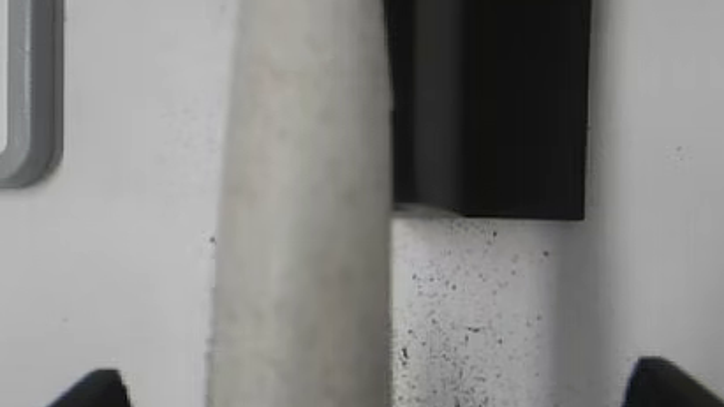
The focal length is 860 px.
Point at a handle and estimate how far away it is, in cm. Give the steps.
Pixel: (300, 303)
Edge pixels: (215, 286), (389, 288)
Apparent size = √((389 - 215)² + (288 - 286)²) = 174 px
Actual size ≈ 1.7 cm
Depth = focal length × actual size / apparent size = 860 × 1.7 / 174 = 8.4 cm
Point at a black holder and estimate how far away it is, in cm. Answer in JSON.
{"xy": [492, 41], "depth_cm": 21.3}
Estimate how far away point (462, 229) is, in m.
0.221
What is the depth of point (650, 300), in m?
0.216
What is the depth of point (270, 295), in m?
0.081
